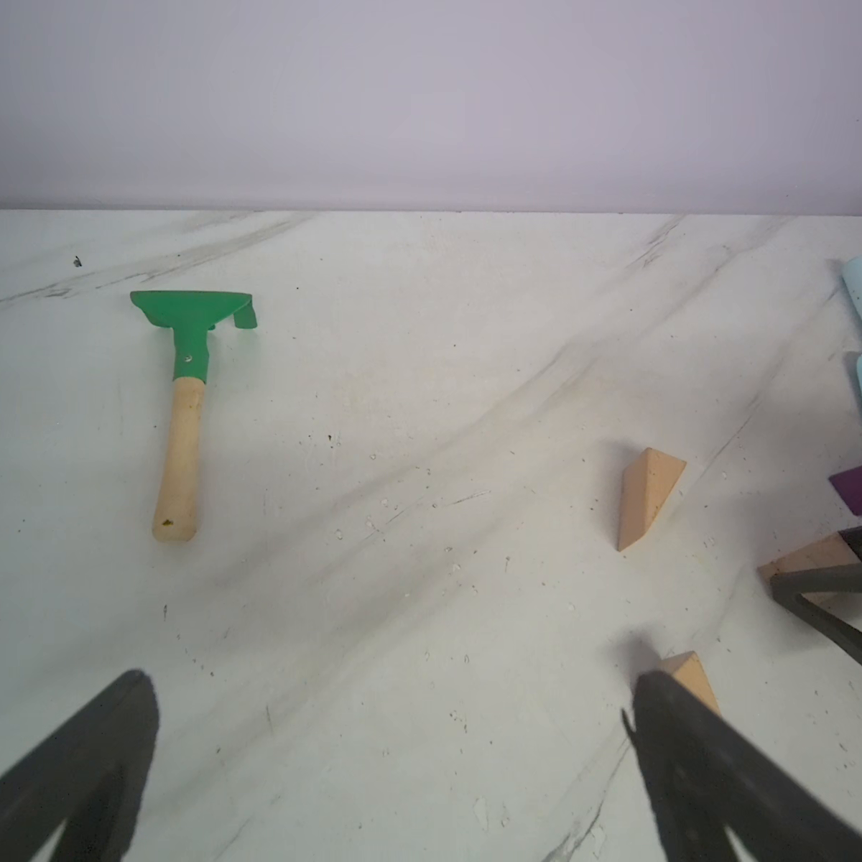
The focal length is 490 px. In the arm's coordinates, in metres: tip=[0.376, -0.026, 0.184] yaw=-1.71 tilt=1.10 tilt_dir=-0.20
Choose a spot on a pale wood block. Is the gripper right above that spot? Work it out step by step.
Pale wood block: pixel (652, 474)
Going straight down, the gripper lands at: (356, 756)
Gap right in the image: about 0.172 m
Gap up in the image: about 0.136 m
Image right, in the arm's axes = (cos(yaw), sin(yaw)) = (cos(-1.71), sin(-1.71)) = (-0.139, -0.990)
Image up, in the arm's axes = (-sin(yaw), cos(yaw)) = (0.990, -0.139)
Move = gap right * image right + gap up * image up = 0.172 * (-0.139, -0.990) + 0.136 * (0.990, -0.139) = (0.111, -0.189) m
New position = tip + move = (0.376, -0.026) + (0.111, -0.189) = (0.487, -0.215) m
Distance to move = sqrt(0.111^2 + (-0.189)^2) = 0.219 m
Lined up (within 0.02 m)? 0.219 >= 0.02, so no
